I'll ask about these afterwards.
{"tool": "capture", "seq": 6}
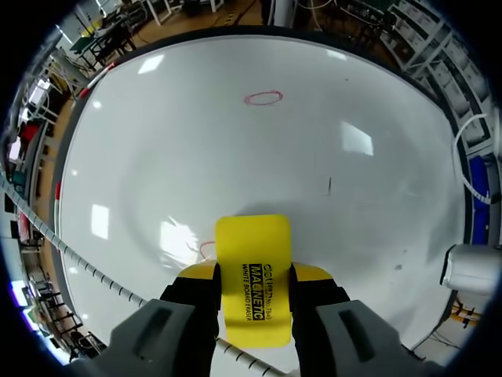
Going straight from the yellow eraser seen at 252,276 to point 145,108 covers 222 mm.
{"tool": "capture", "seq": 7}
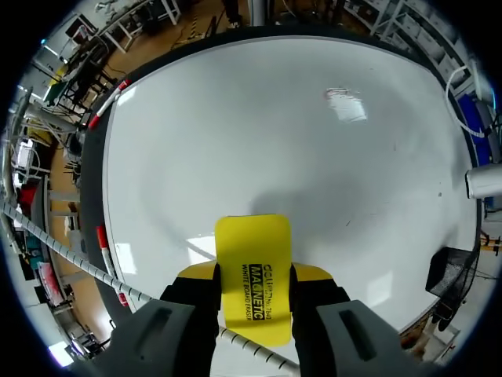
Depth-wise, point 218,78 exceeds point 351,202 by 28 mm.
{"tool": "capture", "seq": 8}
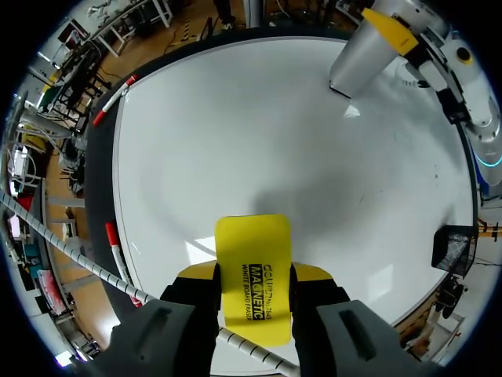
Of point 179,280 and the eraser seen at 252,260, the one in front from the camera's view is point 179,280.
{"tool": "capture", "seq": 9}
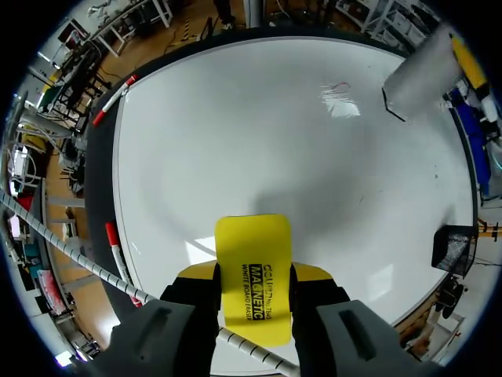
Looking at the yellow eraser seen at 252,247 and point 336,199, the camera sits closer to the yellow eraser seen at 252,247.
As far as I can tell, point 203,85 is 202 mm from the camera.
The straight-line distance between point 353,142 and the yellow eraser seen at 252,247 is 185 mm.
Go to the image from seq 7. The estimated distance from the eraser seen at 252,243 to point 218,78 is 218 mm.
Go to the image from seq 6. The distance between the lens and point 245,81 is 160 mm.
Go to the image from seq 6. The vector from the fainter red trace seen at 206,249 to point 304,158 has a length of 121 mm.
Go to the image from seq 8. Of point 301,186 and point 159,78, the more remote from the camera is point 159,78.
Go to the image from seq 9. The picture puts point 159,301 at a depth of 51 mm.
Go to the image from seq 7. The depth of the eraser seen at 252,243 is 94 mm.
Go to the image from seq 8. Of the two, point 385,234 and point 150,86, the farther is point 150,86.
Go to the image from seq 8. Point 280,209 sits 179 mm from the camera.
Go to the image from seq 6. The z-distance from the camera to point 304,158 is 146 mm.
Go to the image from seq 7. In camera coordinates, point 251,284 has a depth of 89 mm.
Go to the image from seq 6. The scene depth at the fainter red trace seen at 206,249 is 135 mm.
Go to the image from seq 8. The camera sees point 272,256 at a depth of 99 mm.
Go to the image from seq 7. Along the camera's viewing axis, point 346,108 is 171 mm out.
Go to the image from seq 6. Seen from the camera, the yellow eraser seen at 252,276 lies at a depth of 92 mm.
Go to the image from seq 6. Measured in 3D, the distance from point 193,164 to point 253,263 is 104 mm.
